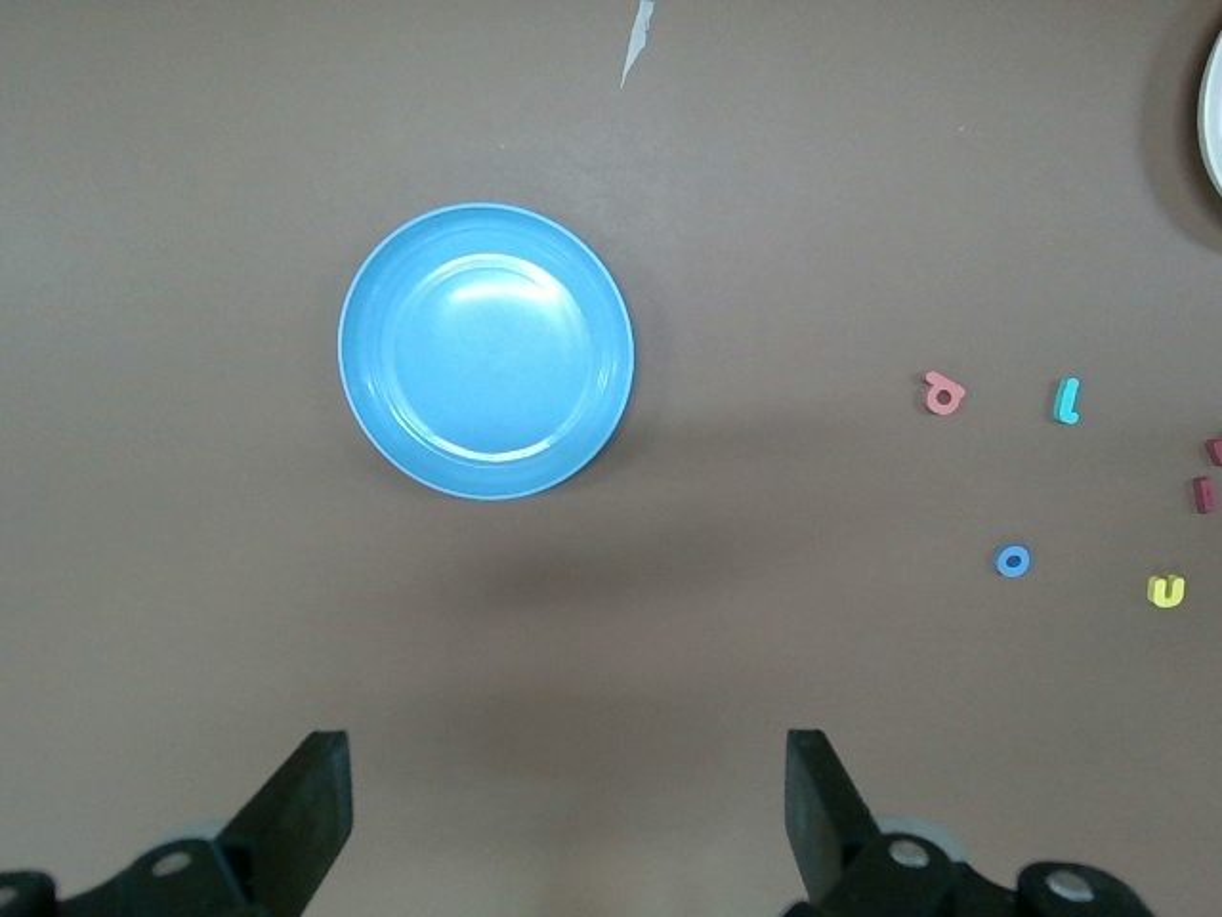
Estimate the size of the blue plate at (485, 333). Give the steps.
Physical size ≈ 19.6 cm
Edges: (485, 205), (485, 497)
Size in the image = 497 - 205 = 292 px
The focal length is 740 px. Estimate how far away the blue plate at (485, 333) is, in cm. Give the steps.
Depth = focal length × physical size / size in the image = 740 × 19.6 / 292 = 49.7 cm
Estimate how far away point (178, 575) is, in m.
0.549
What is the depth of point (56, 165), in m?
0.487
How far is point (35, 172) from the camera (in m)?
0.488
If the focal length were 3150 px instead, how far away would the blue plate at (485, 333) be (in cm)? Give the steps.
Depth = focal length × physical size / size in the image = 3150 × 19.6 / 292 = 211.4 cm
